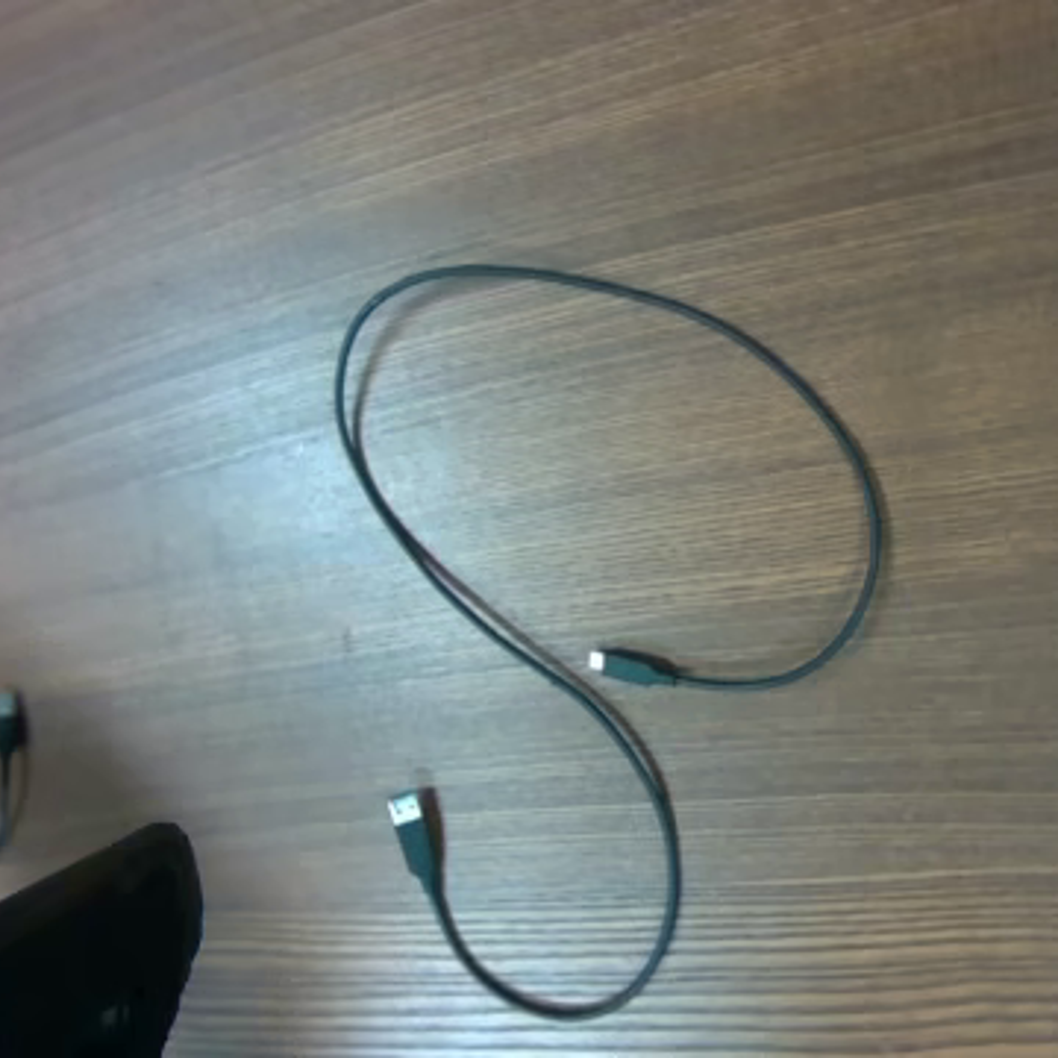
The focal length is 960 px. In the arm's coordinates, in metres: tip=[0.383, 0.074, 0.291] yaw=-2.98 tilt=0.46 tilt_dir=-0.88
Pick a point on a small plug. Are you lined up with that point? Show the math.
Small plug: at (627, 665)
Where the gripper would land: (849, 589)
Offset right in the picture: about -0.093 m
Offset up in the picture: about -0.036 m
Picture right, in the arm's axes = (cos(yaw), sin(yaw)) = (cos(-2.98), sin(-2.98)) = (-0.987, -0.161)
Picture up, in the arm's axes = (-sin(yaw), cos(yaw)) = (0.161, -0.987)
Move = offset right * picture right + offset up * picture up = -0.093 * (-0.987, -0.161) + (-0.036) * (0.161, -0.987) = (0.086, 0.051) m
Goal = tip + move = (0.383, 0.074) + (0.086, 0.051) = (0.469, 0.125) m
Length of the move = sqrt(0.086^2 + 0.051^2) = 0.100 m
Lined up (within 0.02 m)? 0.100 >= 0.02, so no
